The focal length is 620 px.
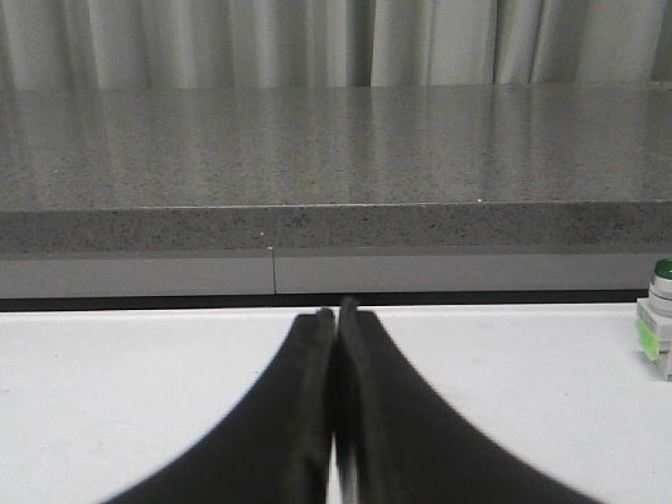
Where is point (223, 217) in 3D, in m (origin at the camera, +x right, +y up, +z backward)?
(-0.094, 0.029, -0.514)

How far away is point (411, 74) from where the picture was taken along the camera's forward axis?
1098 millimetres

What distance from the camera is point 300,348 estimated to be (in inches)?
4.23

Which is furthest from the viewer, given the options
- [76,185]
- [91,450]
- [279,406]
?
[76,185]

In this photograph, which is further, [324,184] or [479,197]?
[324,184]

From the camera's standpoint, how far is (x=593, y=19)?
1.079 meters

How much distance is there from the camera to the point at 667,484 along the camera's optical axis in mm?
358

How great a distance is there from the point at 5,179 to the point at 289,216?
11.69 inches

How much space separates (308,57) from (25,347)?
0.755 metres

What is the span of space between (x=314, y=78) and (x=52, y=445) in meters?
0.844

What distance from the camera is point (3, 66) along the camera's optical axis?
1.120 m

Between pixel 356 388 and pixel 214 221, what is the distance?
436mm

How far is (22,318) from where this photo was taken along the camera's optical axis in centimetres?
54.4

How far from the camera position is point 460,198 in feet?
1.704

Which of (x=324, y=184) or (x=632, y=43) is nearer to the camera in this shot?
(x=324, y=184)

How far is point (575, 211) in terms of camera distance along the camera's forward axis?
50.7 centimetres

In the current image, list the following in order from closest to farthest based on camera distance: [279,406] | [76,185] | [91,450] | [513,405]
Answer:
1. [279,406]
2. [91,450]
3. [513,405]
4. [76,185]

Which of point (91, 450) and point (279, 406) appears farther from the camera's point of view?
point (91, 450)

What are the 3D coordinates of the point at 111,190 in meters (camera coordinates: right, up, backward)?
(-0.203, 0.055, -0.558)

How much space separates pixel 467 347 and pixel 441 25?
0.718 m

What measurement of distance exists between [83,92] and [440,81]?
0.632 metres

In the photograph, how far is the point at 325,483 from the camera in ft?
0.285

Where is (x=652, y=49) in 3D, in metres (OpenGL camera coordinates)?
(0.553, 0.354, -1.069)
